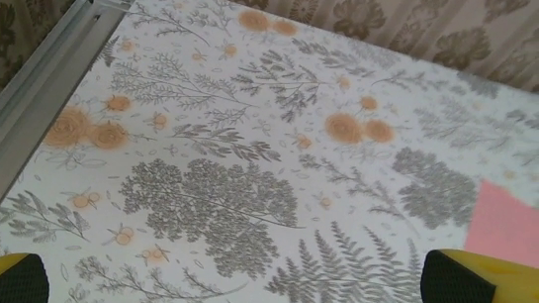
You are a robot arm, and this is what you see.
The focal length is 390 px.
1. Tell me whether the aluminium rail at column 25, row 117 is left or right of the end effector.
left
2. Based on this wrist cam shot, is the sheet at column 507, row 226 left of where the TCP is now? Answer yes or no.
no
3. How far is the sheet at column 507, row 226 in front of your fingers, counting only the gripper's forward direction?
about 229 millimetres
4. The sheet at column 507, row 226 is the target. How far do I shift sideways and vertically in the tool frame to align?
right 276 millimetres / down 181 millimetres
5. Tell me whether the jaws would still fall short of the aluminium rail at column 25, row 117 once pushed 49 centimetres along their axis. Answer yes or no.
no
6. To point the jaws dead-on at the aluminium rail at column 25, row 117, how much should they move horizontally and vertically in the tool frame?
left 192 millimetres / down 77 millimetres
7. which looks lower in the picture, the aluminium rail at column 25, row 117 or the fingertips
the fingertips
